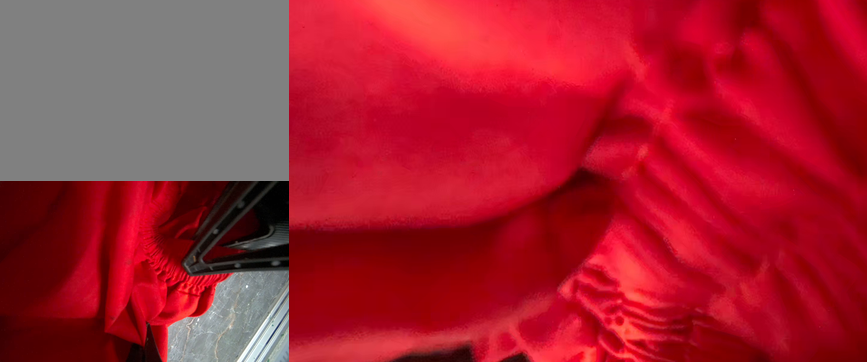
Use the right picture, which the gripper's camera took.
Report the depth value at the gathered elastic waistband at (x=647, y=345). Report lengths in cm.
~7.9 cm.

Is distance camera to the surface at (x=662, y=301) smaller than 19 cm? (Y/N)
Y.

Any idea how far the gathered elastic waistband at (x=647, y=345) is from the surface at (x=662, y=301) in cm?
~1.1 cm.

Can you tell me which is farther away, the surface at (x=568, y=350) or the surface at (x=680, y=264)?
The surface at (x=568, y=350).

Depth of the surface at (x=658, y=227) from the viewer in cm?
~6.9 cm.

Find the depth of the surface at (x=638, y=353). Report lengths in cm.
~8.1 cm.

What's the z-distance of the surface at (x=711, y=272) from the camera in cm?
~6.6 cm.

